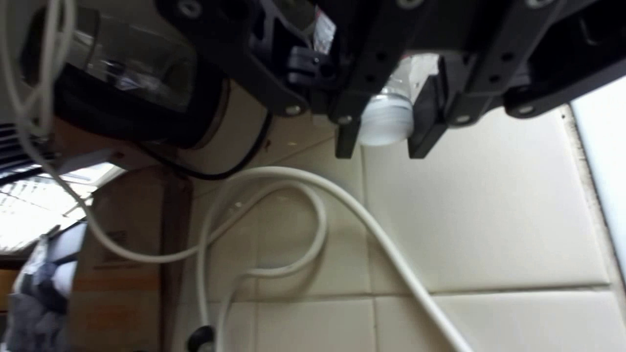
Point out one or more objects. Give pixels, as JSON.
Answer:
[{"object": "white cable", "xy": [381, 234]}]

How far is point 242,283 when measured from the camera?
319 mm
